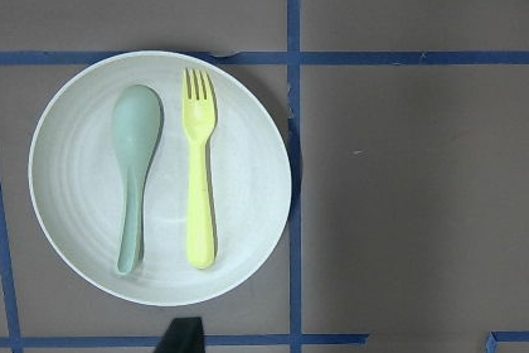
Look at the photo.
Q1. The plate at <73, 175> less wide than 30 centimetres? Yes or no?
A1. yes

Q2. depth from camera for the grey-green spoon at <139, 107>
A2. Close to 44.8 centimetres.

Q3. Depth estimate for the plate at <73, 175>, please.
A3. It's about 46.5 centimetres away.

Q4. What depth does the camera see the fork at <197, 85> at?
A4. The camera is 44.6 centimetres from the fork at <197, 85>.

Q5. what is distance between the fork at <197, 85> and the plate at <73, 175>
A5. About 12.4 centimetres apart.

